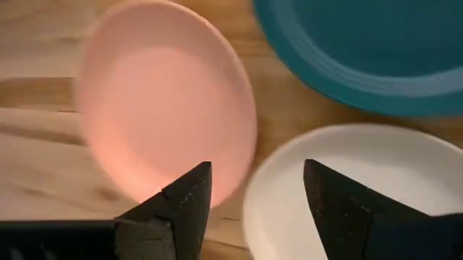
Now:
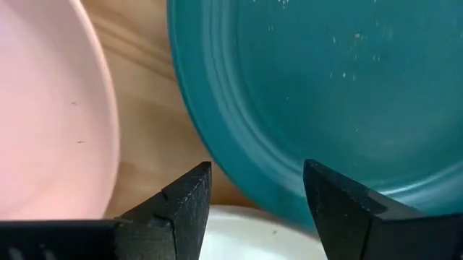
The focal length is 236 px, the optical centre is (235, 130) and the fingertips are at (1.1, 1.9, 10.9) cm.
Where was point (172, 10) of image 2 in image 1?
[255, 13]
